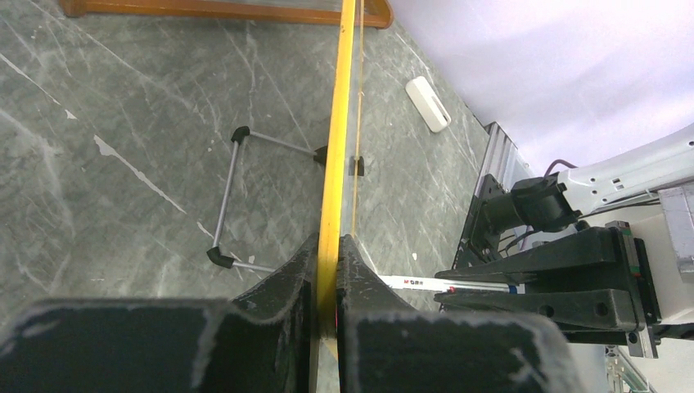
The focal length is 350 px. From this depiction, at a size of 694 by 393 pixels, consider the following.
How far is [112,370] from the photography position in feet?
0.103

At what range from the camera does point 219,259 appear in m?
0.328

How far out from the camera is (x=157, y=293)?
291mm

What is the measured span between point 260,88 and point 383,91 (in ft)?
0.776

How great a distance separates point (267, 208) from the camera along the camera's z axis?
1.251 feet

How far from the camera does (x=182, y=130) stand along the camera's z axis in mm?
351

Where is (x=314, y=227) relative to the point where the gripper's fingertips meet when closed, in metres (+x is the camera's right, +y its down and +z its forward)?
(-0.030, 0.016, 0.263)

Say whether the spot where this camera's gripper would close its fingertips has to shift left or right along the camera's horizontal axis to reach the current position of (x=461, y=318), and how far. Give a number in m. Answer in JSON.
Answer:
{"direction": "right", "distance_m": 0.018}

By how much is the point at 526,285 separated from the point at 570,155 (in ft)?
2.207

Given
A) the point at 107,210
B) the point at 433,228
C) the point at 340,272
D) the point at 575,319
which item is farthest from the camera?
the point at 433,228

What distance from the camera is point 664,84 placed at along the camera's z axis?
638 millimetres

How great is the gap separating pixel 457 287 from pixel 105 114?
33.6cm

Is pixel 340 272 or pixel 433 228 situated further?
pixel 433 228

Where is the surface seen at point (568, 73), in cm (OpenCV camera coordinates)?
(44.2, -24.9, 69.4)

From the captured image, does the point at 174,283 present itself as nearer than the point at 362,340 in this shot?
No

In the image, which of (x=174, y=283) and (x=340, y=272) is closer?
(x=340, y=272)

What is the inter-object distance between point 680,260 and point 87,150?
40.2 centimetres

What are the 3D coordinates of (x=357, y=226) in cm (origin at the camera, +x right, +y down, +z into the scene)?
(1.4, 3.5, 45.4)

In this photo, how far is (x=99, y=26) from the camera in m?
0.335

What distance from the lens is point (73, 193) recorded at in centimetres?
27.8

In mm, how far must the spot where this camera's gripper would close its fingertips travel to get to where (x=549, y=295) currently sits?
166

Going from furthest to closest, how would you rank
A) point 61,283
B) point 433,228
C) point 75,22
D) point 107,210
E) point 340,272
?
point 433,228
point 75,22
point 107,210
point 61,283
point 340,272

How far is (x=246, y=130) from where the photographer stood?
392mm

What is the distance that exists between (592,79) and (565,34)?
0.106 m

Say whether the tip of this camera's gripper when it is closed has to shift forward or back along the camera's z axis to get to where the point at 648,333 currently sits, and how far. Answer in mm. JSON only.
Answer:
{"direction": "forward", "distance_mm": 51}

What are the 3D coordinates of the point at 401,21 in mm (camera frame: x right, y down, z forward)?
(122, -390, 773)

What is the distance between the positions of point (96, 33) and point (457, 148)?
0.573 meters
